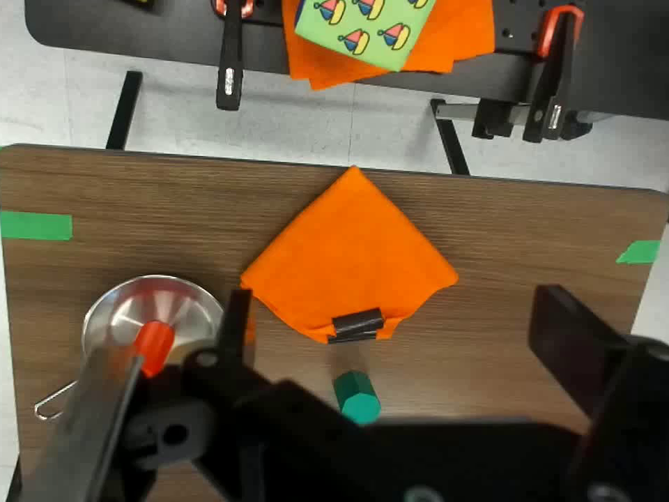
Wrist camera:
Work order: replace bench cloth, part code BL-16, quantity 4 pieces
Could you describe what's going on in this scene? A gripper hovers over a brown wood-look table holding an orange cloth with a black piece at one corner, a green block and a shiny silver pan with a red object in it. Strips of green tape mark the table's sides. Behind it is a dark table with clamps, more orange cloth and a green cloth patterned with sailboats.
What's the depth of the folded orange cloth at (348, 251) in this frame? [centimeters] 46.0cm.
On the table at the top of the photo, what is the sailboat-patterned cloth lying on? Orange cloth
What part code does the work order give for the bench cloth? BL-16
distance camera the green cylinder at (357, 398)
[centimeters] 49.4cm.
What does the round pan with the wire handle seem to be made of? Shiny metal
